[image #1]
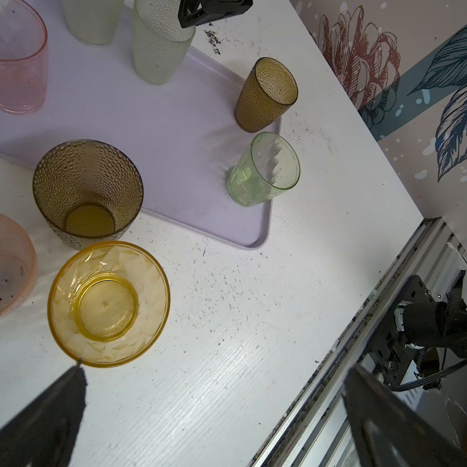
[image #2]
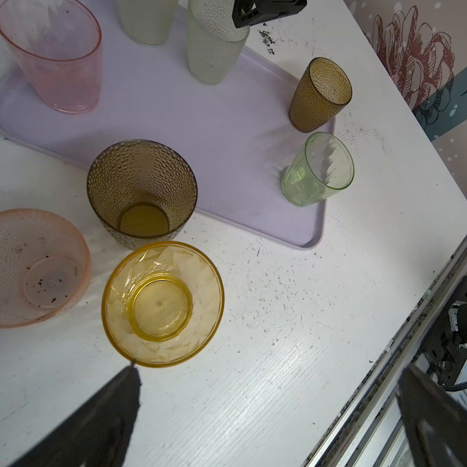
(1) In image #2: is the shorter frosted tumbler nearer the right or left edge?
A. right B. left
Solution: B.
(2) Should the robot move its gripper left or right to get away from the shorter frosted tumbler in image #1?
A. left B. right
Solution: B.
